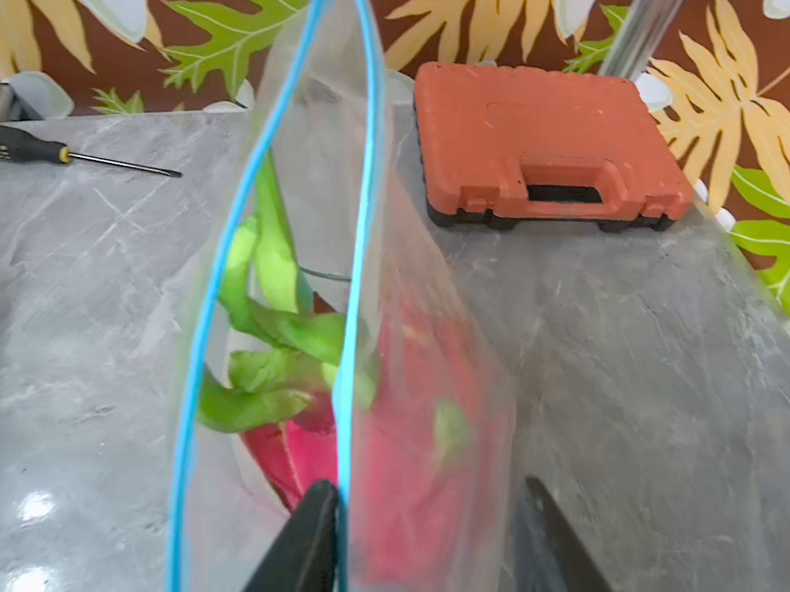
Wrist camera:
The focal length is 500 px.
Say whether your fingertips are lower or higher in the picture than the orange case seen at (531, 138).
lower
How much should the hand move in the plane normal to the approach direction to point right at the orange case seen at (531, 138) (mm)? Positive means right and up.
[106, -66]
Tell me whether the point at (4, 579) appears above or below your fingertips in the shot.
below
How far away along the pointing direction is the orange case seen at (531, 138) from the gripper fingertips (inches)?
16.8
